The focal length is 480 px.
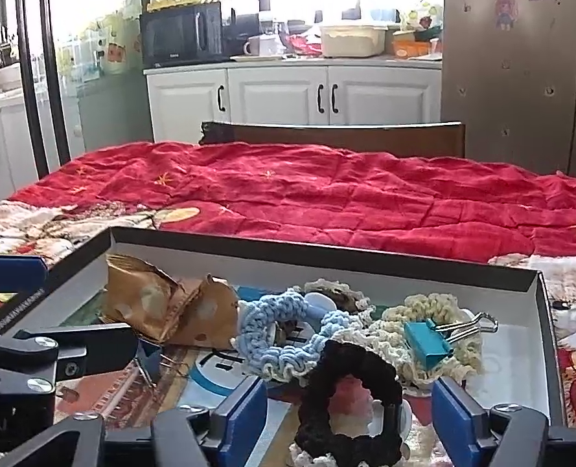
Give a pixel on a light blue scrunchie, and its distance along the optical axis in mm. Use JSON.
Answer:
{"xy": [282, 339], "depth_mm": 247}

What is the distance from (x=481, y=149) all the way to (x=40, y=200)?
3.788 feet

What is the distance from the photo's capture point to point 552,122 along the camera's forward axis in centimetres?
117.4

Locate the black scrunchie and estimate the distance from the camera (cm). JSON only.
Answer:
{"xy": [351, 411], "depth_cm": 20.5}

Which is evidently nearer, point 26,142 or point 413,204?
point 413,204

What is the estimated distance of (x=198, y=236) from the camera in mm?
344

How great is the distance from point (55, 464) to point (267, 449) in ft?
0.490

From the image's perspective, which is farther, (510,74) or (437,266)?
(510,74)

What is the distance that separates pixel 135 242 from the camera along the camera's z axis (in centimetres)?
36.5

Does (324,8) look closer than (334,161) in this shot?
No

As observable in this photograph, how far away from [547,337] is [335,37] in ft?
5.766

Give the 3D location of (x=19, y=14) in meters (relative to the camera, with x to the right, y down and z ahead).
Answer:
(-1.068, -0.860, 1.532)

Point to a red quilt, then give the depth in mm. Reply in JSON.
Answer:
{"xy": [354, 197], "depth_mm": 475}

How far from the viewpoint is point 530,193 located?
18.45 inches

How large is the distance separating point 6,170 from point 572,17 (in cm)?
285.1

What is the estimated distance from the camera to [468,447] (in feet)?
0.293

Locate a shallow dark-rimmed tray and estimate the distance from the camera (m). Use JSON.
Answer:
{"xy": [543, 354], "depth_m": 0.214}

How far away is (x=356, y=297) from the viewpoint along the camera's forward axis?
28.5 centimetres

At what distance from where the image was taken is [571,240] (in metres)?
0.364

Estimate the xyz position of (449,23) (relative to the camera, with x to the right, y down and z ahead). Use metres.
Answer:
(0.431, -0.593, 1.199)

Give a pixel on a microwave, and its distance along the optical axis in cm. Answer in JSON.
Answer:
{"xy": [185, 33], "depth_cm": 196.4}

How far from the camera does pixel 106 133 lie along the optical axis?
2162mm

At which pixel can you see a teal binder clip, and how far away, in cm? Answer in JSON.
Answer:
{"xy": [427, 341], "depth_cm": 22.6}
